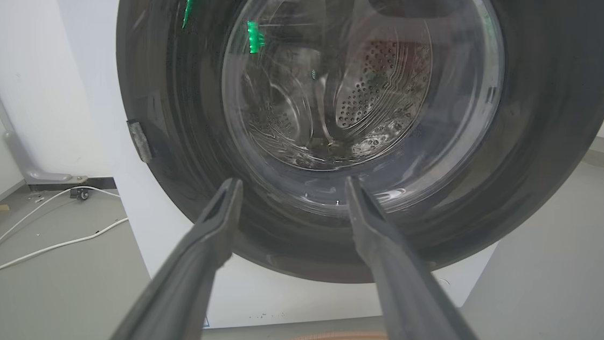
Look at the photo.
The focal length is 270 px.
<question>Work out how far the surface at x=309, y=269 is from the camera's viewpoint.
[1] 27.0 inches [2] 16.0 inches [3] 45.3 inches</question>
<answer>[2]</answer>
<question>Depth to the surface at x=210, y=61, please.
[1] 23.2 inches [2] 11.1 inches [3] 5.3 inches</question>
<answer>[2]</answer>
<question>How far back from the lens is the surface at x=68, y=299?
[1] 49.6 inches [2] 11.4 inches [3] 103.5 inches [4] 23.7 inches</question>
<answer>[4]</answer>
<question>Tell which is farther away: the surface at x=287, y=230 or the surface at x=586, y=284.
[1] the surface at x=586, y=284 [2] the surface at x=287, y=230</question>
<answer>[1]</answer>
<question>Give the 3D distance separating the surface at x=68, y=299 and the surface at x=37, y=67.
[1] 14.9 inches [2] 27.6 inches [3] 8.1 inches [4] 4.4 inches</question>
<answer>[2]</answer>
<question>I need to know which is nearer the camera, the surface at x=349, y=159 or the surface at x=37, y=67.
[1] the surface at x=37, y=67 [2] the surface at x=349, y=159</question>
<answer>[2]</answer>
